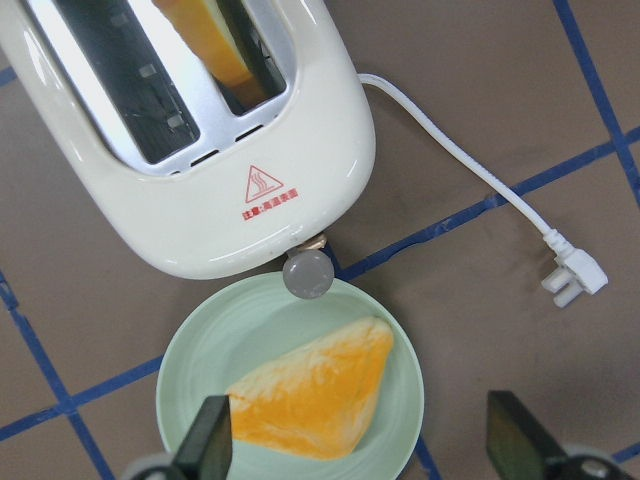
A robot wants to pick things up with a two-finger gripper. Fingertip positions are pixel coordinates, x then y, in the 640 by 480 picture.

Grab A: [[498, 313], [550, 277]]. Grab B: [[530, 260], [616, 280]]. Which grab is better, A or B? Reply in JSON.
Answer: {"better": "B", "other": "finger_hits_object"}

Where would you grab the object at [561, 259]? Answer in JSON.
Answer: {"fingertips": [[528, 261], [620, 276]]}

